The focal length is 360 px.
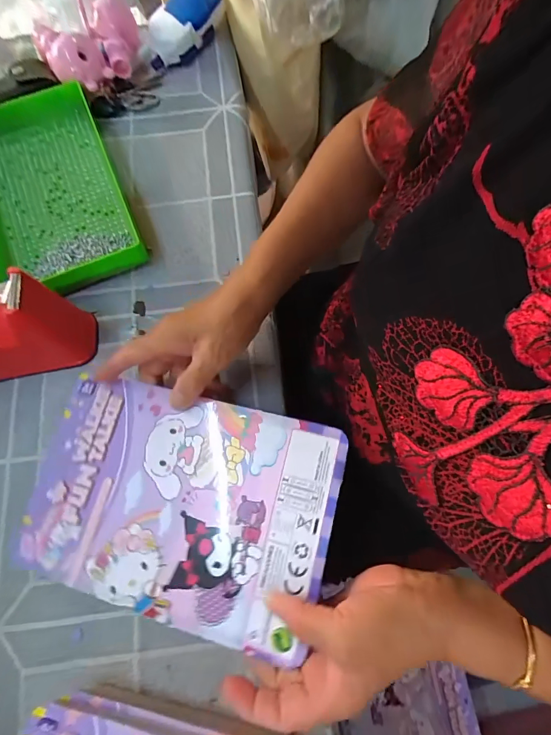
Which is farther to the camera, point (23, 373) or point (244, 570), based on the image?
point (23, 373)

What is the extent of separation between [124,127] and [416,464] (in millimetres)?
525

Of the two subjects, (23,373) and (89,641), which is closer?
(89,641)

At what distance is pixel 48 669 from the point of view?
0.947 ft

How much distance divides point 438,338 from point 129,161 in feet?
1.482

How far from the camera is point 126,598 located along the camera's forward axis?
27.7cm

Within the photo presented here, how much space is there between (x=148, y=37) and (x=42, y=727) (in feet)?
2.504

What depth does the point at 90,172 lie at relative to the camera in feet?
1.411

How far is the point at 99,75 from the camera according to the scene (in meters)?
0.449

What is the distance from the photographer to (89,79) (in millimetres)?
447

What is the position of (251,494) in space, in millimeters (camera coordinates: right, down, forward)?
(-19, 100, 283)

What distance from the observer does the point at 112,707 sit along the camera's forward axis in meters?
0.260

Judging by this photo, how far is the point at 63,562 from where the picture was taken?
0.293 m

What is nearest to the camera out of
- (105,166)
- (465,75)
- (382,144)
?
(465,75)

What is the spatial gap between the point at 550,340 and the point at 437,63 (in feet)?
0.571

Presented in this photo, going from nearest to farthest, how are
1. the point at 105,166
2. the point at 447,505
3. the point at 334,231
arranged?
the point at 447,505 → the point at 334,231 → the point at 105,166

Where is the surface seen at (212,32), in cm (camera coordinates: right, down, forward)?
(-8.6, -45.4, 49.7)

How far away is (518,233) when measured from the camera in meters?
0.164

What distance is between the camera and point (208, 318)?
0.931 feet

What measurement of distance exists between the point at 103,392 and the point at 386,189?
0.294 metres

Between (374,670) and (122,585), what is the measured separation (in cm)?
19.0

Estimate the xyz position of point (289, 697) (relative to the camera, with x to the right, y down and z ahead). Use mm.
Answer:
(10, 217, 234)

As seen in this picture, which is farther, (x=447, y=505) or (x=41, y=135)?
(x=41, y=135)
